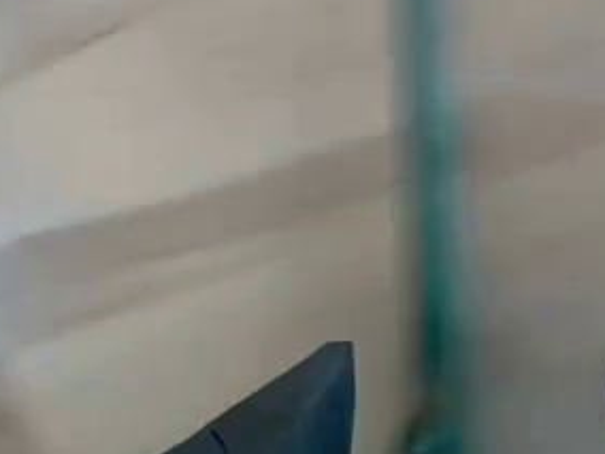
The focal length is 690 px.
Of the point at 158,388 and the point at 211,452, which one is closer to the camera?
the point at 211,452

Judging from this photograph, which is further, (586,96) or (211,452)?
(586,96)

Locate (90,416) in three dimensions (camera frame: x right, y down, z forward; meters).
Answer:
(-0.042, 0.038, 0.143)

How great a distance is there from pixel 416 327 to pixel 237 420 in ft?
0.159

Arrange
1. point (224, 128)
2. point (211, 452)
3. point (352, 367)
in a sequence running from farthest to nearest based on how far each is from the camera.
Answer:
point (224, 128) > point (352, 367) > point (211, 452)

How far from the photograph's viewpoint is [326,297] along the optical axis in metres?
0.124

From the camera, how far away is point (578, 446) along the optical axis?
4.45 inches

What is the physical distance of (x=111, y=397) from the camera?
0.463 ft

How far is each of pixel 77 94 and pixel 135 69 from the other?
0.041ft

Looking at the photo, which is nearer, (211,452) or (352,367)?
(211,452)

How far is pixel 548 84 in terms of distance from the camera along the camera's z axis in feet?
0.350

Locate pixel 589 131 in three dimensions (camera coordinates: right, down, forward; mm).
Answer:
(46, -15, 105)

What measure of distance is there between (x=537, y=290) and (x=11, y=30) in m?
0.106

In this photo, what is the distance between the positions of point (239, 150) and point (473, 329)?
0.169ft

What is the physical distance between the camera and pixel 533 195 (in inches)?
4.32

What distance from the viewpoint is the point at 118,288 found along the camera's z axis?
13.7 centimetres

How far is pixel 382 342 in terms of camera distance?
12.2cm

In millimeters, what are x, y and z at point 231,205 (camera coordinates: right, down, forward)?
(-12, -4, 127)

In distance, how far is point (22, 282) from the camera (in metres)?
0.143

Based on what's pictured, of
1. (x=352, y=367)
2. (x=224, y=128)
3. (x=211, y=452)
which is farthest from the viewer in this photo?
(x=224, y=128)

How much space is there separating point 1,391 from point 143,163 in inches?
2.31

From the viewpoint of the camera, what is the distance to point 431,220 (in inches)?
4.56
